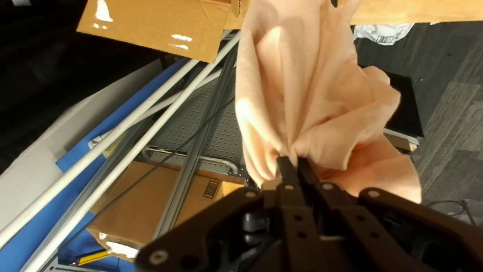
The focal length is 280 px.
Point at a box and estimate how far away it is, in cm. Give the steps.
Location: (176, 27)
Opposite edges: (77, 31), (222, 31)
Size in pixels = 222 - 77 = 145 px
Physical size: about 26.5 cm
Distance from the camera = focal length * physical size / size in pixels = 280 * 26.5 / 145 = 51.2 cm
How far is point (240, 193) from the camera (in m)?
0.12
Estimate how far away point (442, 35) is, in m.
1.34
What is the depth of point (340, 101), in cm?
17.4
